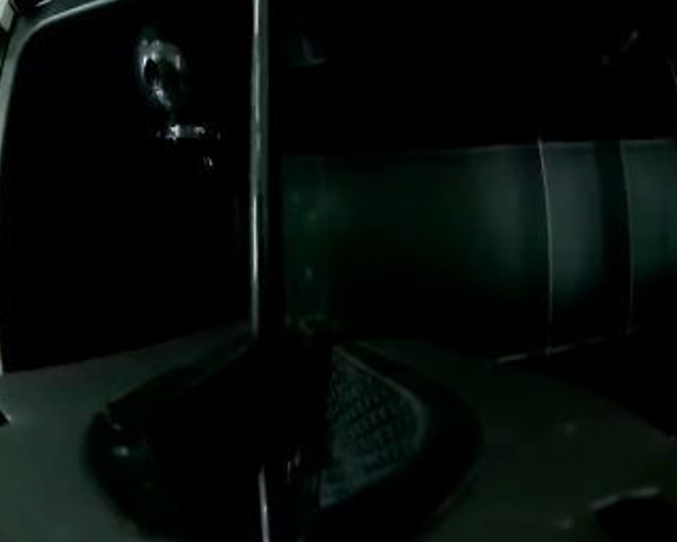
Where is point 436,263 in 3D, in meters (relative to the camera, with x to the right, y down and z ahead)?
(0.121, -0.006, 0.402)

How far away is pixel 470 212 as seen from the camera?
396 millimetres

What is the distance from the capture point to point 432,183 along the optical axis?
39.3 cm

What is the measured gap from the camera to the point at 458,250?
400 mm

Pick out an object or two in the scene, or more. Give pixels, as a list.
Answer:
- shelf (257, 121)

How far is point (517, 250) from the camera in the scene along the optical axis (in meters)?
0.398

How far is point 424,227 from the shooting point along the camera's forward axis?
39.8 centimetres

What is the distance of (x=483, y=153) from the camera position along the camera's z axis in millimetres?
386

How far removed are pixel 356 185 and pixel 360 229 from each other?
2.18 inches

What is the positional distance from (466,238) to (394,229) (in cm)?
9.2

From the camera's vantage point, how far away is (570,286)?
1.310 ft

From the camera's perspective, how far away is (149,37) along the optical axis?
0.108 meters

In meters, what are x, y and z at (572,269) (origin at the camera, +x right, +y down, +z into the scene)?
(0.307, 0.016, 0.397)
